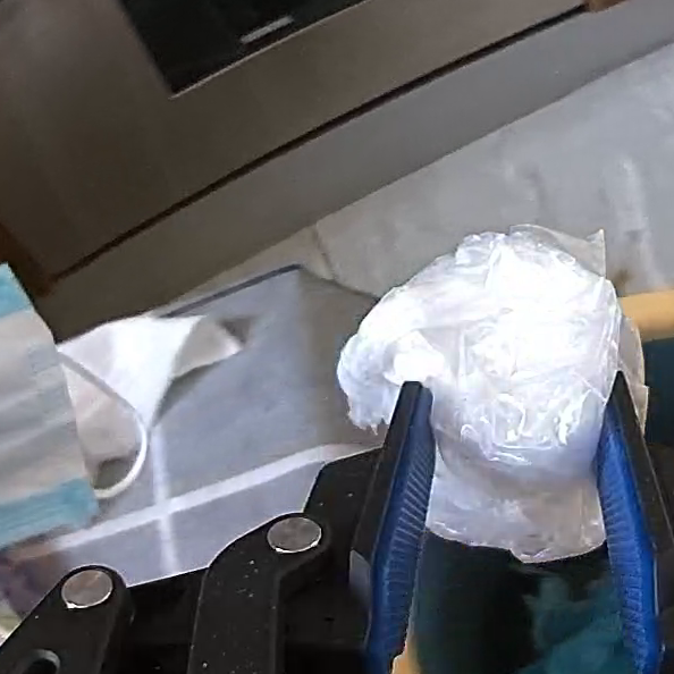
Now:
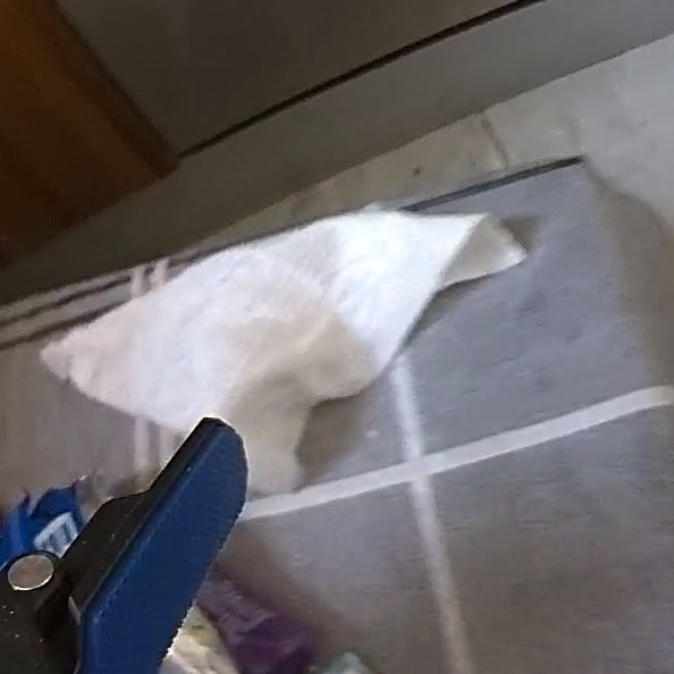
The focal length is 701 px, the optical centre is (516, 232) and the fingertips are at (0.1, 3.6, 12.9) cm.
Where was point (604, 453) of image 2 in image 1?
[284, 495]
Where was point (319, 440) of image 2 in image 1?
[106, 489]
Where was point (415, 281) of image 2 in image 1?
[158, 369]
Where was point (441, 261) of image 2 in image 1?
[173, 354]
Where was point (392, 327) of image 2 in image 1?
[146, 404]
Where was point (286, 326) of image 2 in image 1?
[71, 403]
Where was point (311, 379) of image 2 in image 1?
[91, 443]
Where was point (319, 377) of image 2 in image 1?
[97, 442]
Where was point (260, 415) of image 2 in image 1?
[66, 469]
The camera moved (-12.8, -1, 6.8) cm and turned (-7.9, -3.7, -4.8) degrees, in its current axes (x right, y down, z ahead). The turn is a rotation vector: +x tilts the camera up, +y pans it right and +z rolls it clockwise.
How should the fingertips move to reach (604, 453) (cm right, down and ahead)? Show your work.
Same point in image 1: (284, 495)
Lens distortion: too large to triangulate
Depth: about 24.9 cm
Right of the camera: about 3.2 cm
Down from the camera: about 8.2 cm
Offset = (right, down, depth) - fingertips = (3.2, 8.2, 24.9) - (0.1, 3.6, 12.9) = (3.1, 4.6, 12.0) cm
Between the fingers? no
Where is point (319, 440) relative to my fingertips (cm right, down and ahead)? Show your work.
Same point in image 1: (106, 489)
Lens distortion: too large to triangulate
Depth: about 26.8 cm
Right of the camera: about -8.0 cm
Down from the camera: about 8.5 cm
Offset = (right, down, depth) - fingertips = (-8.0, 8.5, 26.8) - (0.1, 3.6, 12.9) = (-8.1, 4.9, 13.9) cm
Between the fingers? no
